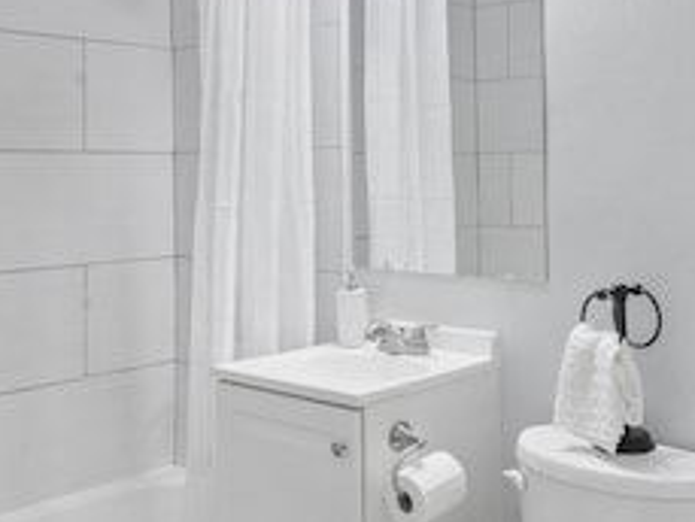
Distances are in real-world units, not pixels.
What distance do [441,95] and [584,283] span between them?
0.59 metres

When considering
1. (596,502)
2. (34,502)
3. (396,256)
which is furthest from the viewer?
(34,502)

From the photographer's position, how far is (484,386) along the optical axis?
6.62 ft

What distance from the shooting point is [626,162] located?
1.75 meters

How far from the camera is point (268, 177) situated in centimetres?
222

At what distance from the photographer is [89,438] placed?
109 inches

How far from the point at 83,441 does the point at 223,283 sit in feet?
2.68

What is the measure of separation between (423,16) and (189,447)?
1.20 m

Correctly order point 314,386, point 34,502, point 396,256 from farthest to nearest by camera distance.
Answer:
point 34,502, point 396,256, point 314,386

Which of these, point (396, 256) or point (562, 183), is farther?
point (396, 256)

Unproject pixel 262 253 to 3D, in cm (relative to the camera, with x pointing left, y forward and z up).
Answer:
(19, 225, 3)

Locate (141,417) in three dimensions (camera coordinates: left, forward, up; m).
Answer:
(0.59, 2.88, -0.46)

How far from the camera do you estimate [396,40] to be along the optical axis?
2201mm

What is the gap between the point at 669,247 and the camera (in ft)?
5.58

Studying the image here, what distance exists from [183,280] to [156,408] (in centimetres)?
39

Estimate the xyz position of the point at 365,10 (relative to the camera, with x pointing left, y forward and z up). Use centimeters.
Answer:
(-5, 228, 66)

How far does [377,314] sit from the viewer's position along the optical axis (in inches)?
91.9

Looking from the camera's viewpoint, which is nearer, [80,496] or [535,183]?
[535,183]

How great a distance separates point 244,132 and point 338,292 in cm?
48

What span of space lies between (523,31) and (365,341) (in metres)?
0.86

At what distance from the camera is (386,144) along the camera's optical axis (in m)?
2.25

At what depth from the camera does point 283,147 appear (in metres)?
2.24
